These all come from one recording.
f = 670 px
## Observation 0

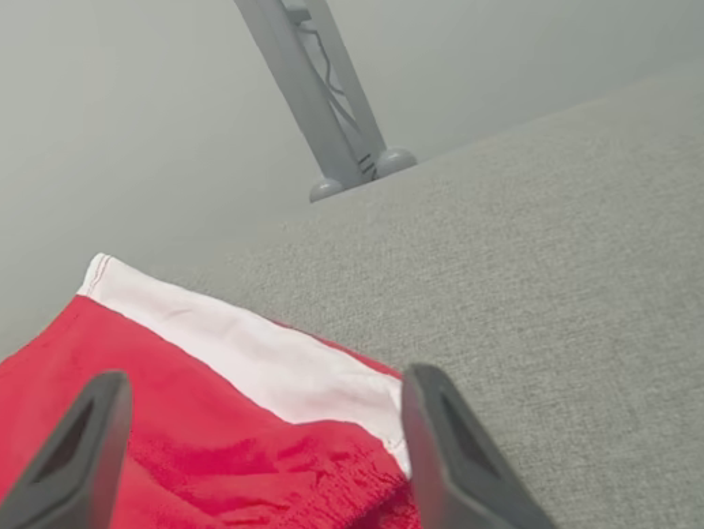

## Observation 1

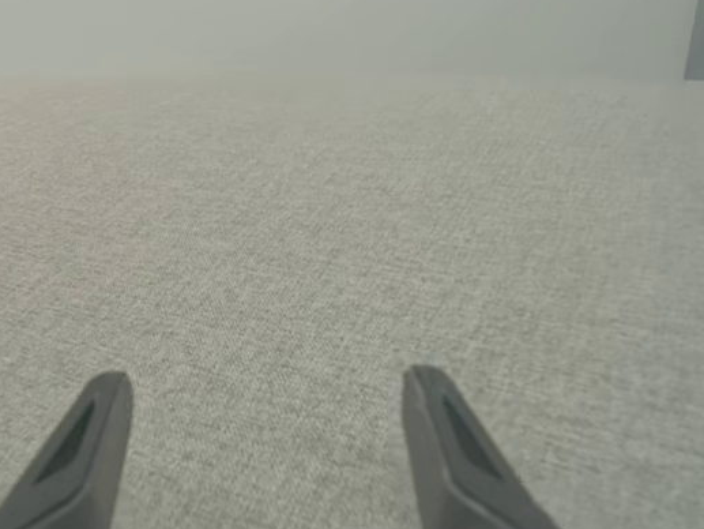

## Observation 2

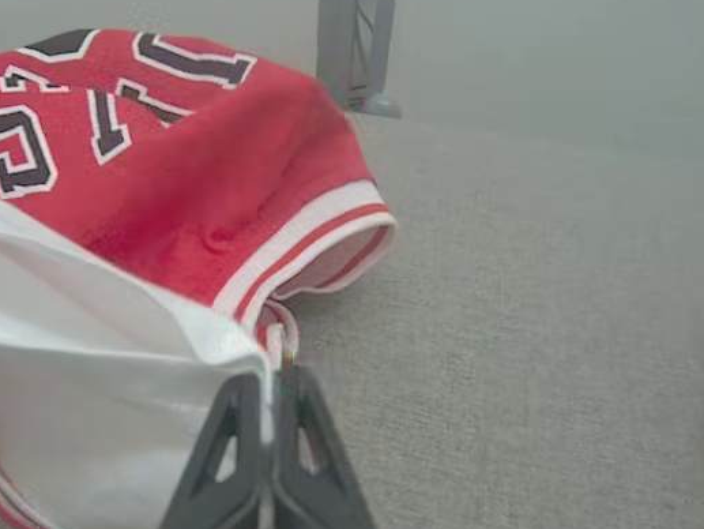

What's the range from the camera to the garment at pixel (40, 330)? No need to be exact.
around 12 centimetres
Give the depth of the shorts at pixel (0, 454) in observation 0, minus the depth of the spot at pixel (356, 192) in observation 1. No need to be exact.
6 centimetres
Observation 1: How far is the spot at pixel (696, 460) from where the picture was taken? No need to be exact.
around 11 centimetres
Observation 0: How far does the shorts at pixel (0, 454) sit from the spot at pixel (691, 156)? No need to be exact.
around 31 centimetres
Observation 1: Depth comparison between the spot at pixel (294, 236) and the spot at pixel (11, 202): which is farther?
the spot at pixel (11, 202)
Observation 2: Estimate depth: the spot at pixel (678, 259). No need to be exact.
around 31 centimetres
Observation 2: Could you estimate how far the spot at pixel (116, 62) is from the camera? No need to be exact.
around 22 centimetres
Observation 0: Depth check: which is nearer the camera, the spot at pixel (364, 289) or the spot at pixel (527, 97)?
the spot at pixel (364, 289)
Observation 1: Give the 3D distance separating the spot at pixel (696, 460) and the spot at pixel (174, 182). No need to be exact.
around 17 centimetres
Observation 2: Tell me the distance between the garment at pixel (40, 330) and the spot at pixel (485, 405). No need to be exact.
around 16 centimetres
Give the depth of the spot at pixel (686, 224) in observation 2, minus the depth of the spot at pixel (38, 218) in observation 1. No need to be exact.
13 centimetres
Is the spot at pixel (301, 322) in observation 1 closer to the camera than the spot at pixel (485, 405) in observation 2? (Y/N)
Y
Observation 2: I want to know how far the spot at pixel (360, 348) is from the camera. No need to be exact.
around 25 centimetres
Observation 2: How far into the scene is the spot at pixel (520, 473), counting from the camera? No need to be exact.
around 21 centimetres
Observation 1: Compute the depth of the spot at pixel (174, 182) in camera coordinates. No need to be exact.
around 23 centimetres
